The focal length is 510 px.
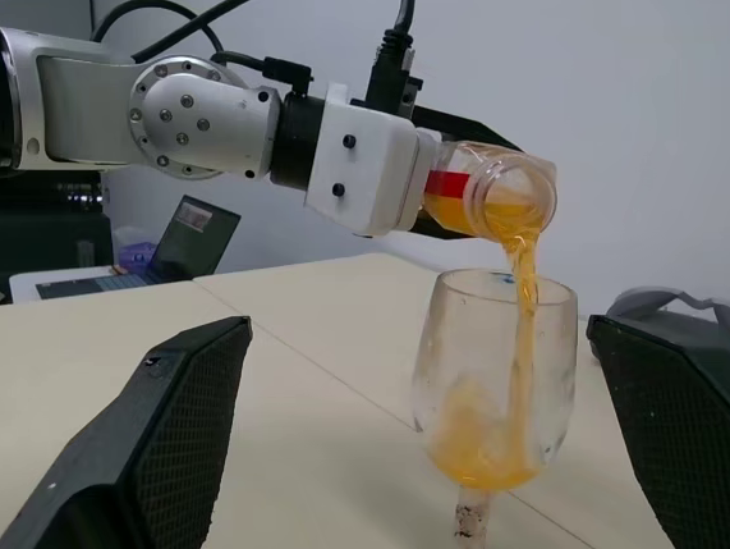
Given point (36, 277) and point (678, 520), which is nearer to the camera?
point (678, 520)

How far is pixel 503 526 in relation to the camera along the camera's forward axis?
0.294 meters

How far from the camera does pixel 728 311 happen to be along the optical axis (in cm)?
45.4

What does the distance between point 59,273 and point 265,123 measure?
35.38 inches

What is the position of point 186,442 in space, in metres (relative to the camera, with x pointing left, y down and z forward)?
(0.025, 0.023, 0.069)

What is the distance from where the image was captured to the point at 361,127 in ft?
0.619

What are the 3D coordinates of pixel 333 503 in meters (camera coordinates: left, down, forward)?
(0.020, 0.141, 0.307)

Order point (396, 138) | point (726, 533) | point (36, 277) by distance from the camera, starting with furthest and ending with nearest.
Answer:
point (36, 277)
point (396, 138)
point (726, 533)

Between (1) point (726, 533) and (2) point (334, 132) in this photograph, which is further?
(2) point (334, 132)

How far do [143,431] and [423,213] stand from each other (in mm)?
190

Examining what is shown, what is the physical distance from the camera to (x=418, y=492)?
0.320 meters

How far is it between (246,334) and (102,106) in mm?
174

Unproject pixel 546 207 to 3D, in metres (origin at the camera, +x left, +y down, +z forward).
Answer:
(-0.073, -0.027, 0.202)

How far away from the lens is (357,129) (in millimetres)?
190

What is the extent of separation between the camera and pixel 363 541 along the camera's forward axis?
0.914 ft

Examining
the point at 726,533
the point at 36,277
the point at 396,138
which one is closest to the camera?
the point at 726,533

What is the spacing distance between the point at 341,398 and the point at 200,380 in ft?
1.204

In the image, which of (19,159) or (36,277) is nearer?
(19,159)

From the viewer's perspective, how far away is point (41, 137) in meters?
0.217

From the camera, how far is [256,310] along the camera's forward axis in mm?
611

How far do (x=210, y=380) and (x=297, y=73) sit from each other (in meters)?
0.187

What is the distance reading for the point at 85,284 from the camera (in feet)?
2.985

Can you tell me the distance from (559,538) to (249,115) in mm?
284
